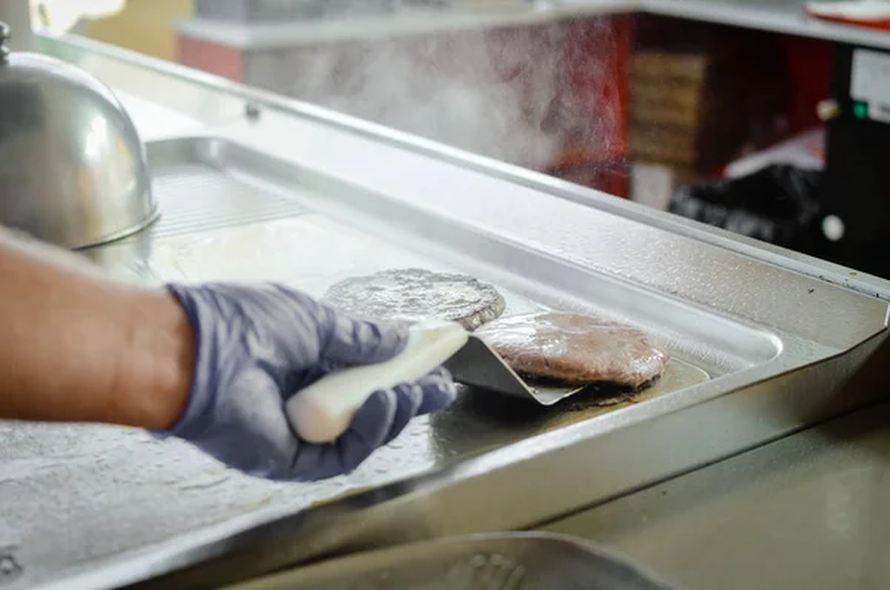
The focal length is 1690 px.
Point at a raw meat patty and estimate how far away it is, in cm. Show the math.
Pixel: (574, 349)
Opposite edges: (476, 332), (666, 363)
Size in pixels = sqrt((666 - 476)^2 + (363 - 332)^2) = 193 px
Real size ≈ 12.4 cm
Distance from the camera = focal length * real size / size in pixels = 1690 * 12.4 / 193 = 108.6 cm
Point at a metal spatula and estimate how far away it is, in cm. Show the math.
Pixel: (407, 366)
Opposite edges: (285, 405), (579, 387)
Size in pixels = sqrt((579 - 285)^2 + (405 - 387)^2) = 295 px
Real size ≈ 17.3 cm
Distance from the camera = focal length * real size / size in pixels = 1690 * 17.3 / 295 = 99.1 cm
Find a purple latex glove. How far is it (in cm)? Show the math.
Pixel: (275, 371)
Opposite edges: (198, 356), (447, 403)
Size in pixels = sqrt((447 - 198)^2 + (403 - 356)^2) = 253 px
Real size ≈ 14.5 cm
Distance from the camera = focal length * real size / size in pixels = 1690 * 14.5 / 253 = 96.9 cm
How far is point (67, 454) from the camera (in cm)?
104.2
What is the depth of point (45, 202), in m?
1.247
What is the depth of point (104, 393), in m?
0.929
